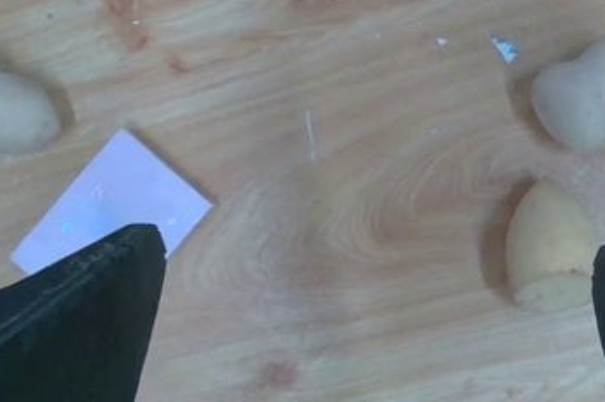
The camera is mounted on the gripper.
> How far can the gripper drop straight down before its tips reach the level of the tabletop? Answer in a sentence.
The tips are 17.6 centimetres up.
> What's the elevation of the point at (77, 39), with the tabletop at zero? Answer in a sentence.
Its height is 0.0 centimetres.
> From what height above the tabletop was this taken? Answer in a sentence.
The camera is at 32.6 centimetres.
